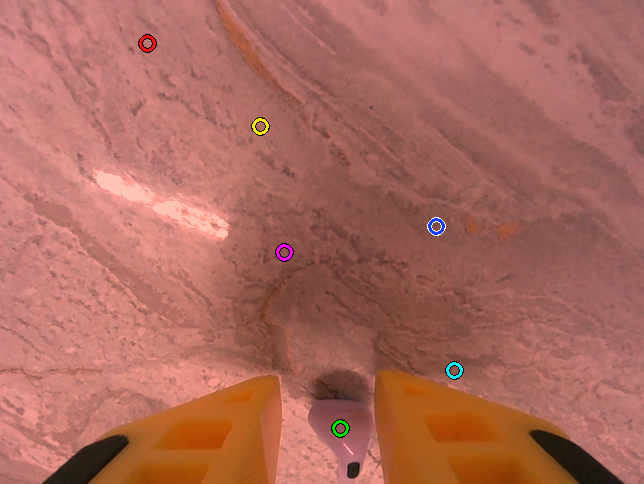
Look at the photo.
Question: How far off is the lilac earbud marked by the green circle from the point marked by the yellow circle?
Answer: Approximately 7.4 cm.

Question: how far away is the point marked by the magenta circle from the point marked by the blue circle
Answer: Approximately 3.4 cm.

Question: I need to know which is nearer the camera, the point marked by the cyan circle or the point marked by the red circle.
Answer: The point marked by the red circle.

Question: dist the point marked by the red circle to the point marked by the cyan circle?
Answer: Approximately 10.0 cm.

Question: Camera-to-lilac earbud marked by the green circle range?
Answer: Approximately 9.7 cm.

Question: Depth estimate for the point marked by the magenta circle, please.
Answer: Approximately 8.9 cm.

